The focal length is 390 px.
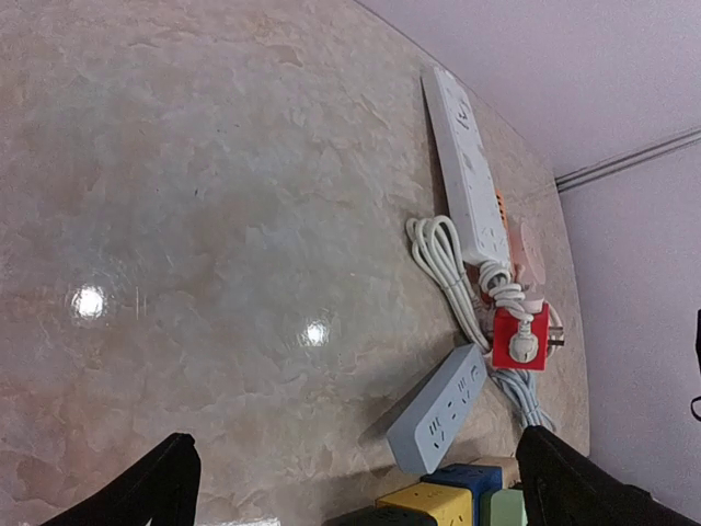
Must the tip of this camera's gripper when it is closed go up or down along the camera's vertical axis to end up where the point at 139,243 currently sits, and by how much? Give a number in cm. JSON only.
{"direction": "up", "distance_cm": 6.3}

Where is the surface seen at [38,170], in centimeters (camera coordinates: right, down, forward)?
(-19.5, -5.8, 18.1)

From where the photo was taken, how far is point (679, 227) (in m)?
0.68

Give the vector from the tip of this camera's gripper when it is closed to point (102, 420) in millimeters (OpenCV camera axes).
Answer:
(-144, 39, 83)

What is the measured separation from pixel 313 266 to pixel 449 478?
0.23 metres

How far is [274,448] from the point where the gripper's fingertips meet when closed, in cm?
17.8

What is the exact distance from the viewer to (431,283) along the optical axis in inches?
16.03

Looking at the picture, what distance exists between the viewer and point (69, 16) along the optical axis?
202mm

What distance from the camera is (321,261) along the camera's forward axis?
1.034ft

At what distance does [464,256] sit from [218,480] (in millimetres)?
320

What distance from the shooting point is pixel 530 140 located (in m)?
0.79

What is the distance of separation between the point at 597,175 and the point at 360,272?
84.8 centimetres

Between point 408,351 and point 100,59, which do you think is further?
point 408,351

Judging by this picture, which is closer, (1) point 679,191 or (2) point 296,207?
(2) point 296,207

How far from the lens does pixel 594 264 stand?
83.9cm

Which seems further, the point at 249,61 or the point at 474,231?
the point at 474,231

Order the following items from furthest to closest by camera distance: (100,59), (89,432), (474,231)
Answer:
(474,231) → (100,59) → (89,432)

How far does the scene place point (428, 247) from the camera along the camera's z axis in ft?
1.26

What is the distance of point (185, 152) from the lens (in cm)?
25.5

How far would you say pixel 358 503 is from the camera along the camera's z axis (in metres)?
0.28

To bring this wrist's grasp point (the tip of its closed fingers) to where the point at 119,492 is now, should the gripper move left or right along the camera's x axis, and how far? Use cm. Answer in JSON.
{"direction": "left", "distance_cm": 4.9}

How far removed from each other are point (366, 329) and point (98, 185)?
0.24 metres

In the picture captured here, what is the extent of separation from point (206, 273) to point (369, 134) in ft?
0.80

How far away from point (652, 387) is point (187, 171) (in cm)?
95.1

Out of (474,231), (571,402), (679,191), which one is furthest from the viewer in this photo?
(679,191)

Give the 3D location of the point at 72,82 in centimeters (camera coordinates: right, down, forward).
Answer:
(-19.6, -12.8, 20.2)

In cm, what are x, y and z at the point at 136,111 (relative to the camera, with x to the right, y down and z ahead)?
(-15.5, -11.0, 23.4)
